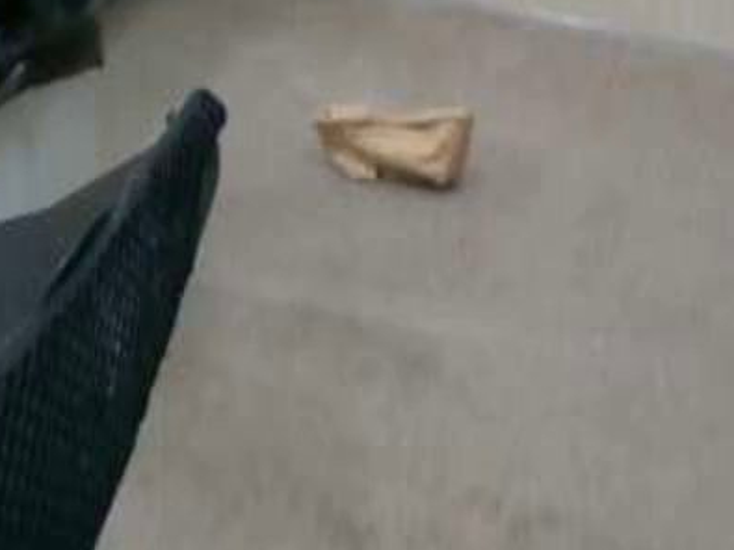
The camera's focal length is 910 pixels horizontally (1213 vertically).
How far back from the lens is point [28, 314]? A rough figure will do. 9 cm
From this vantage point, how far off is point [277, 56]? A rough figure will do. 146 cm
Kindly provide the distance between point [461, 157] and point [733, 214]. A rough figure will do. 36 cm
